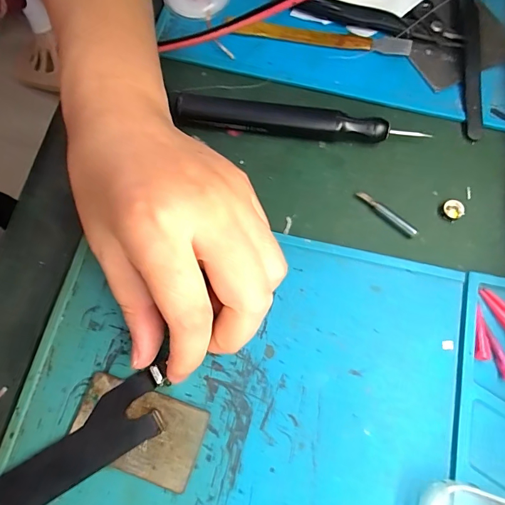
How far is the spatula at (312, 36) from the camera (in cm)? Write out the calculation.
Opposite edges: (240, 28), (411, 48)
Physical size ≈ 11.1 cm
Apparent size = √((411 - 240)² + (48 - 28)²) = 172 px
Focal length ≈ 400 px
Distance = focal length × physical size / apparent size = 400 × 11.1 / 172 = 25.8 cm
